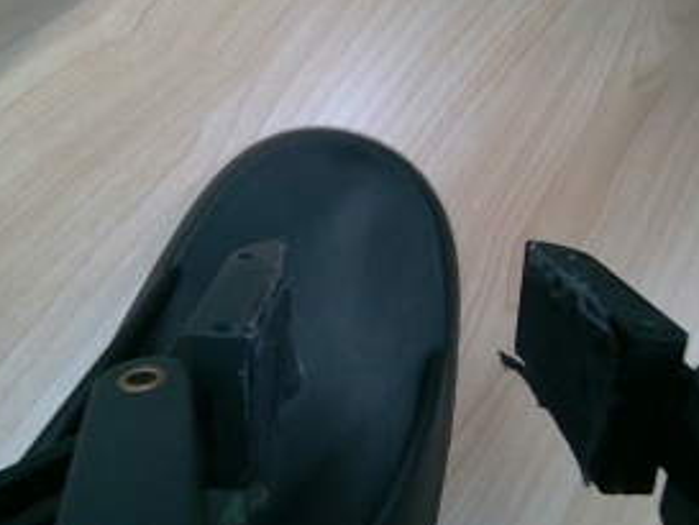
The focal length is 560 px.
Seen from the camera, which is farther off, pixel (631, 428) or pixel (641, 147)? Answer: Depth comparison of pixel (631, 428) and pixel (641, 147): the farther is pixel (641, 147).
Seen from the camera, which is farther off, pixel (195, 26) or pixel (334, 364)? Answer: Depth comparison of pixel (195, 26) and pixel (334, 364): the farther is pixel (195, 26).
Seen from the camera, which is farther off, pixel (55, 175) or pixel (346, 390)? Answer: Depth comparison of pixel (55, 175) and pixel (346, 390): the farther is pixel (55, 175).
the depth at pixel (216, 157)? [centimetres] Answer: From where the picture was taken, pixel (216, 157) is about 20.2 cm away.
